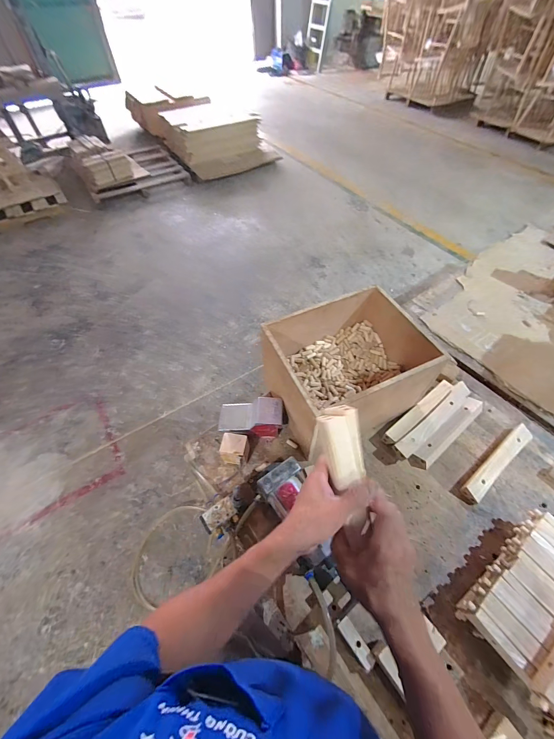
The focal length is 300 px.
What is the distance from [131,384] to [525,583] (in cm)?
186.9

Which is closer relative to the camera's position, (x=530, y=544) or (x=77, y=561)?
(x=530, y=544)

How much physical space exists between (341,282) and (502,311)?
148.3cm

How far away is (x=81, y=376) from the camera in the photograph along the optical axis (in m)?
1.882

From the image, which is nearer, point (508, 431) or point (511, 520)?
point (511, 520)

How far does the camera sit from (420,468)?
723mm

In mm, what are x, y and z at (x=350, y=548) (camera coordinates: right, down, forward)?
(102, 248, 419)

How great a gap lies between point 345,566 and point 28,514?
1.633 meters

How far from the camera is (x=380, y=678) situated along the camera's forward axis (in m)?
0.512

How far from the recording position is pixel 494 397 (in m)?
0.836

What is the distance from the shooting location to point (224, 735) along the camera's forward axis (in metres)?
0.217

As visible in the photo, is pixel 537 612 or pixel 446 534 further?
pixel 446 534

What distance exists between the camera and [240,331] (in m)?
2.081

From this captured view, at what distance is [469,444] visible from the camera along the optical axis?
2.518 feet

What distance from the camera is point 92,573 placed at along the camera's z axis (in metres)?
1.262

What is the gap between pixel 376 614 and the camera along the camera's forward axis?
38.2cm

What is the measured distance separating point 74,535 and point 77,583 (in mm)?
192

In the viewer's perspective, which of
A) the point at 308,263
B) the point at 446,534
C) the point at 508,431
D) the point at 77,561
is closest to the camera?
the point at 446,534

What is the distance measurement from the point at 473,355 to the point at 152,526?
4.783ft

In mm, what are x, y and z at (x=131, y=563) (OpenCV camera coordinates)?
(-619, 828, 1290)

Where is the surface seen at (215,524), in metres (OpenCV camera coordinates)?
(-0.130, 0.328, 0.640)

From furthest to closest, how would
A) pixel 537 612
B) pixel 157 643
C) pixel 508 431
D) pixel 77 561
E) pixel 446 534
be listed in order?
1. pixel 77 561
2. pixel 508 431
3. pixel 446 534
4. pixel 537 612
5. pixel 157 643

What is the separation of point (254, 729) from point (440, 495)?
1.993 ft
